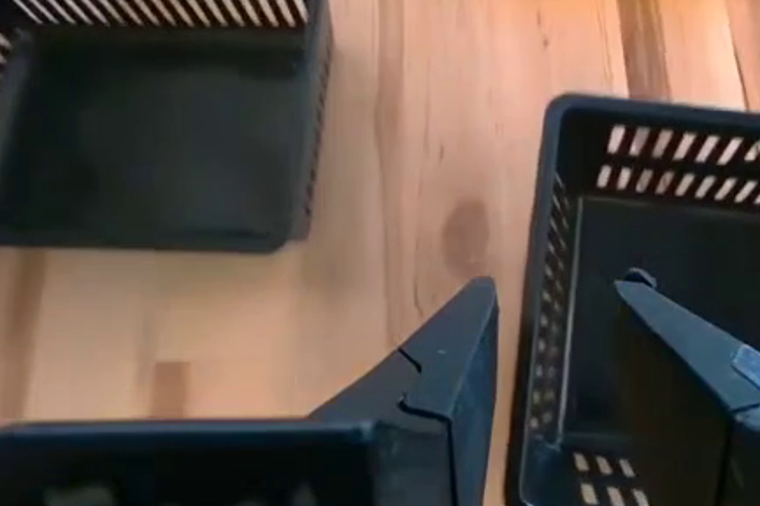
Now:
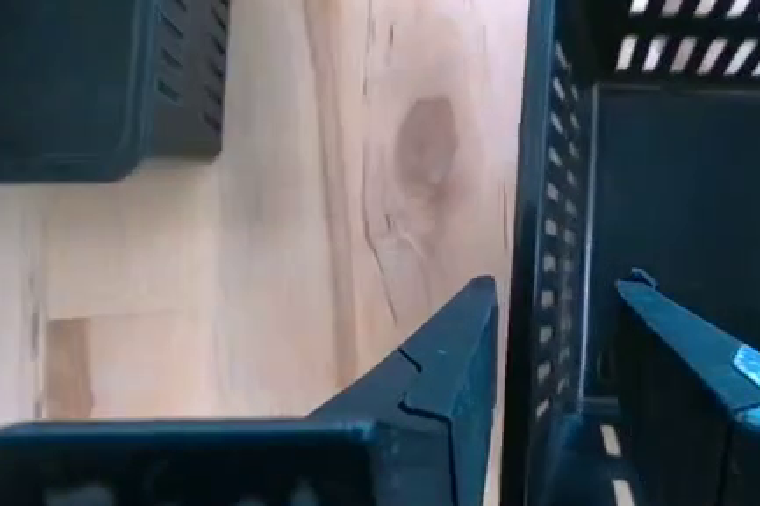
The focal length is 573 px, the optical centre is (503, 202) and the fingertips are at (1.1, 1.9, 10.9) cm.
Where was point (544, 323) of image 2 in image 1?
[539, 362]
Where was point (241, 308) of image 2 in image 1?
[314, 357]
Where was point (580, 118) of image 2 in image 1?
[569, 220]
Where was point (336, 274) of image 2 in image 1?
[391, 333]
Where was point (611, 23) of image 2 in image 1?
[594, 158]
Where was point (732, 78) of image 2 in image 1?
[682, 198]
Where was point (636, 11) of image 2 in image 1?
[611, 151]
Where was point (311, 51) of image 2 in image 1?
[379, 161]
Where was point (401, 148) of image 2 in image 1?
[446, 236]
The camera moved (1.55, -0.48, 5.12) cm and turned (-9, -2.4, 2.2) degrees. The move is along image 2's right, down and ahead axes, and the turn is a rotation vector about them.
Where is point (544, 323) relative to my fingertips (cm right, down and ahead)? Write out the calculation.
In image 1: (539, 362)
Lens distortion: small
With the camera's turn undone = (539, 362) rotated by (9, 2.4, -2.2) degrees = (566, 267)
Shift in y = 267 - 323 = -56 px
Pixels from centre = 267 - 202 = 65 px
Depth = (focal length * move down - pixels from centre * move ahead) / shift = (573 * (-0.48) - 65 * 5.12) / (-56) = (-275.04 - 332.8) / (-56) = -607.84 / (-56) = 10.9 cm
Right of the camera = (x - centre x) * depth / focal length = (544 - 503) * 10.9 / 573 = 0.8 cm
Down from the camera = (y - centre y) * depth / focal length = (323 - 202) * 10.9 / 573 = 2.3 cm
Offset = (right, down, depth) - fingertips = (0.8, 2.3, 10.9) - (1.1, 1.9, 10.9) = (-0.3, 0.4, 0.0) cm
Between the fingers? yes
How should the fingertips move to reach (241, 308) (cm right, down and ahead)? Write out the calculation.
In image 1: (314, 357)
Lens distortion: small
With the camera's turn undone = (314, 357) rotated by (9, 2.4, -2.2) degrees = (350, 269)
Shift in x = 350 - 241 = 109 px
Pixels from centre = 350 - 503 = -153 px
Depth = (focal length * move right - pixels from centre * move ahead) / shift = (573 * 1.55 - (-153) * 5.12) / 109 = (888.15 - (-783.36)) / 109 = 1671.51 / 109 = 15.3 cm
Right of the camera = (x - centre x) * depth / focal length = (241 - 503) * 15.3 / 573 = -7.0 cm
Down from the camera = (y - centre y) * depth / focal length = (308 - 202) * 15.3 / 573 = 2.8 cm
Offset = (right, down, depth) - fingertips = (-7.0, 2.8, 15.3) - (1.1, 1.9, 10.9) = (-8.1, 0.9, 4.4) cm
Between the fingers? no
